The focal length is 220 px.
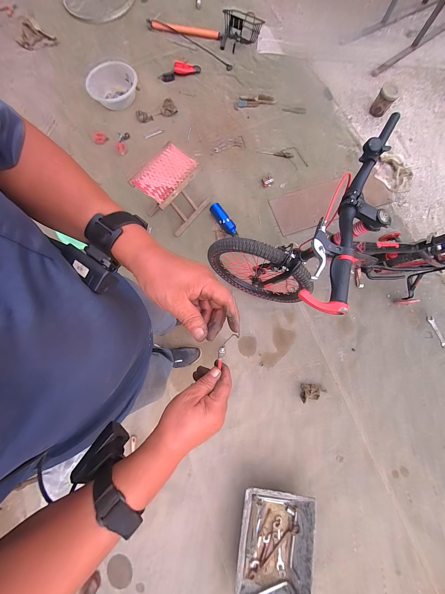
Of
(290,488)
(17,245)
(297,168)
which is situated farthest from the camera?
(297,168)

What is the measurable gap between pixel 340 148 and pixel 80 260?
63.34 inches

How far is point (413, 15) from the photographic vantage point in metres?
1.26

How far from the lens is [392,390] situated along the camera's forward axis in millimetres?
1111

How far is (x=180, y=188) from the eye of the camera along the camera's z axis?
107.1 cm

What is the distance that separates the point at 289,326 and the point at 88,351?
42.39 inches

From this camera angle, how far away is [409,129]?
1.25 m

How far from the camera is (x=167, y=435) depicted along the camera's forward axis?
0.913 ft

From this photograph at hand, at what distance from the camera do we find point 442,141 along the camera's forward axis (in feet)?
4.07

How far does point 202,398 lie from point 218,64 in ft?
7.18

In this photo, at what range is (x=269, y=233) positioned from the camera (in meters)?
1.30

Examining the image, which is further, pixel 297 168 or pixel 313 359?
pixel 297 168

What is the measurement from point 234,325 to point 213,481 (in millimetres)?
1152

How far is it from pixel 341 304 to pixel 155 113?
1902 mm

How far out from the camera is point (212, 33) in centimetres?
151.9

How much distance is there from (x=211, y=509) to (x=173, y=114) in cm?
235.2

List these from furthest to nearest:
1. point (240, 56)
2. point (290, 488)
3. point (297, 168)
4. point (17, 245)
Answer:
point (240, 56) > point (297, 168) > point (290, 488) > point (17, 245)

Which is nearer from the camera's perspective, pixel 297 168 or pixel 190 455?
pixel 190 455

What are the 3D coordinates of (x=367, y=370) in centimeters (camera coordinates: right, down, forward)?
(76.0, 38.1, 112.9)

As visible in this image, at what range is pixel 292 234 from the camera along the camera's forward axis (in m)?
1.28

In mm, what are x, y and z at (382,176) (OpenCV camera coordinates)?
(935, -705, 1237)

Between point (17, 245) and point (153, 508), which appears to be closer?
point (17, 245)

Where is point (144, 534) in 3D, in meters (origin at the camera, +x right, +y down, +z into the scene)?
(-0.357, 1.091, 1.029)
